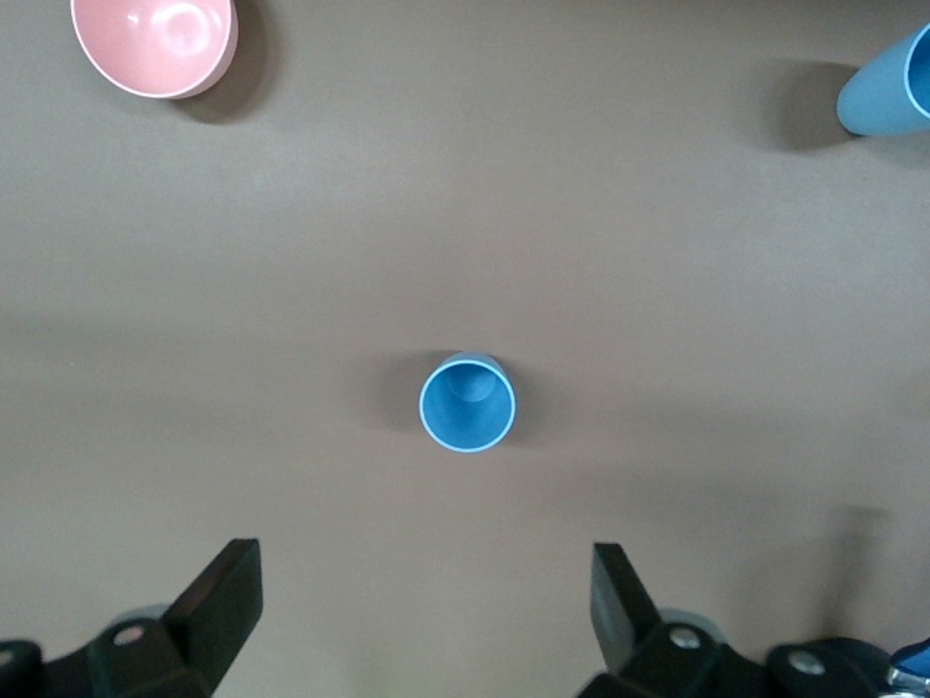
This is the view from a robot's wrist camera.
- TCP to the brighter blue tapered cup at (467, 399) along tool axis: 39.8 centimetres
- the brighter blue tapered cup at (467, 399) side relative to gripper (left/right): Right
